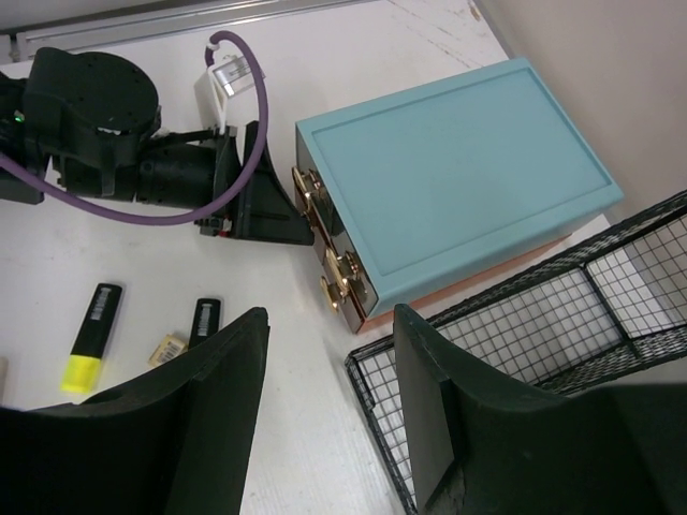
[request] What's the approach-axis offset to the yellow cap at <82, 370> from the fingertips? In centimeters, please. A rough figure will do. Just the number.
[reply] 9
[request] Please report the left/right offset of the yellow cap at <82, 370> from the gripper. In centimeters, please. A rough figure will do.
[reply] left: 24
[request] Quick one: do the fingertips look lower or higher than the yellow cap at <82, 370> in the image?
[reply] higher
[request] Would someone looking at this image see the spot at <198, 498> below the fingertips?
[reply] yes
